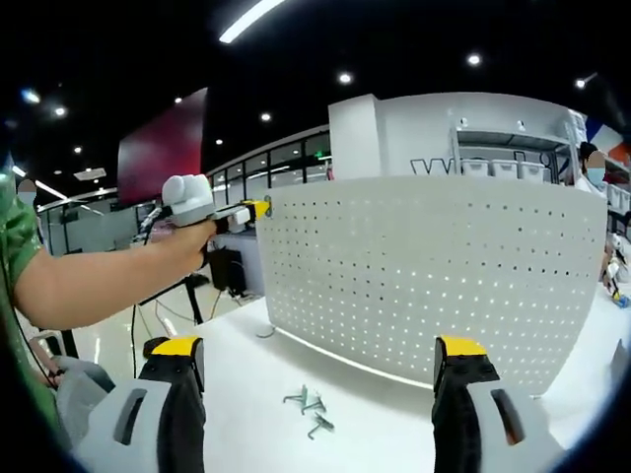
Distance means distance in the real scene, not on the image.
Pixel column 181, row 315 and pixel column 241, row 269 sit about 39 in from each other.
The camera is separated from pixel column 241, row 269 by 101 in.
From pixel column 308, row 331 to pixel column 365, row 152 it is 98 in.
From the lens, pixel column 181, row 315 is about 78 in away.
